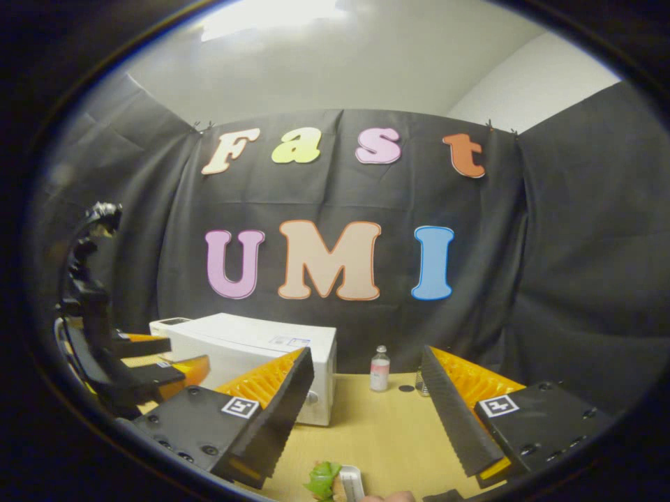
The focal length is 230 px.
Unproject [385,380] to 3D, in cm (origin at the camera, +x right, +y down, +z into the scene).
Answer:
(14.4, 46.9, 59.0)

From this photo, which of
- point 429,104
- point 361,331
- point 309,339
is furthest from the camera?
point 429,104

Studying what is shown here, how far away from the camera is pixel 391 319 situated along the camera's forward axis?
750 millimetres

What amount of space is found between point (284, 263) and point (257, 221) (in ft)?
0.705

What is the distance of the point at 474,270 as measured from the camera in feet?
2.426

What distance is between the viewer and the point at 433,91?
5.088ft

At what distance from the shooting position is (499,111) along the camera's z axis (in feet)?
3.193

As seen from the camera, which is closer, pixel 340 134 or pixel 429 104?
pixel 340 134

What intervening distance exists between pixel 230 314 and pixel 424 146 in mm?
1148

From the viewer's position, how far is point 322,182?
33.54 inches

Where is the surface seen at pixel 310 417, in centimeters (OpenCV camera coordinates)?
(-7.9, 43.1, 37.9)

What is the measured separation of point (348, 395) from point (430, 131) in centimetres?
127.5

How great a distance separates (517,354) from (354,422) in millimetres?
690

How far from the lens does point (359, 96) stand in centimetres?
177.4

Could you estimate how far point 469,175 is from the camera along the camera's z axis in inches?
31.33

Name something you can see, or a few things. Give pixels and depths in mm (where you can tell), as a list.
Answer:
- white dish (351, 481)
- microwave (250, 345): 457 mm

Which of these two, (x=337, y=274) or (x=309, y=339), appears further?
(x=337, y=274)

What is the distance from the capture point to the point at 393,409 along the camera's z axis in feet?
1.556
